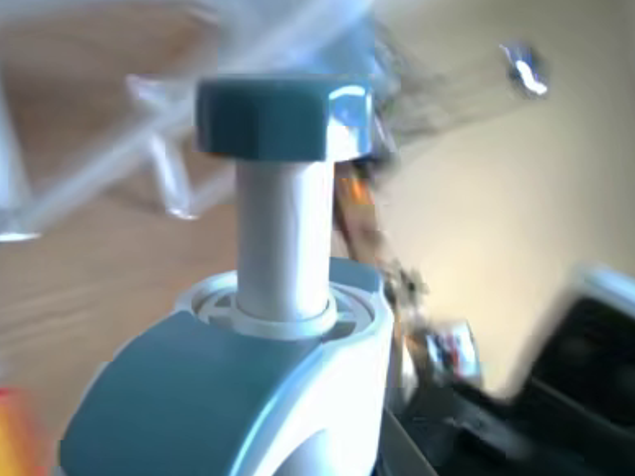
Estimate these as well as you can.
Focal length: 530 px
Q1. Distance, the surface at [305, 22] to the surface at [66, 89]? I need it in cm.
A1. 30.9

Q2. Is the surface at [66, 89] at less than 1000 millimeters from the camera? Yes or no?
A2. yes

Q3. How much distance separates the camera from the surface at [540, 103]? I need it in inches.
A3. 114.2

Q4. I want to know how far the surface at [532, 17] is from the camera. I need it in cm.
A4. 282.3

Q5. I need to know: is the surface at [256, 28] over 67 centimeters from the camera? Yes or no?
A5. no

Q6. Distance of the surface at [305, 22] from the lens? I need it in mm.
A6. 291

